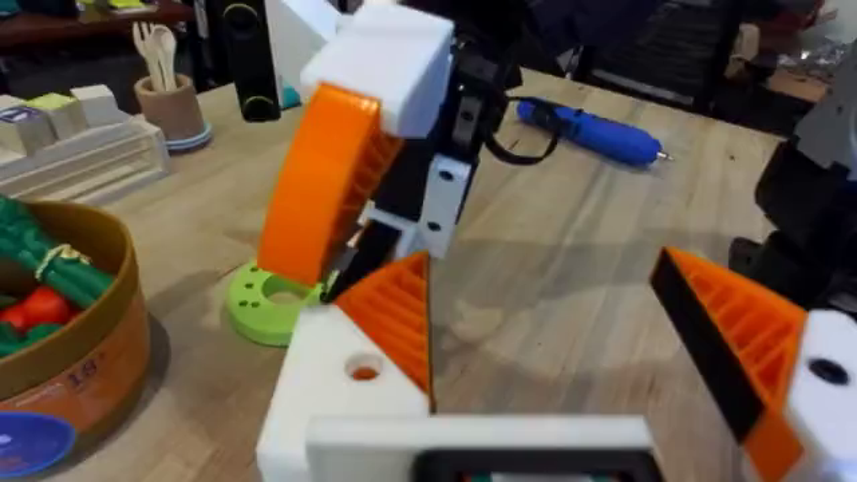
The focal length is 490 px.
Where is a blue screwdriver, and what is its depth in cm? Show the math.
Position in the image: (613, 139)
Endpoints: (517, 108), (669, 158)
Span in the image = √((669 − 517)² + (158 − 108)²) = 160 px
Real span ≈ 22.1 cm
Depth = focal length × real span ÷ span in the image = 490 × 22.1 ÷ 160 = 67.7 cm
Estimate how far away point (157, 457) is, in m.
0.28
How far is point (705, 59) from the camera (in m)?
1.45
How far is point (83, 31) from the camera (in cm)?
120.1
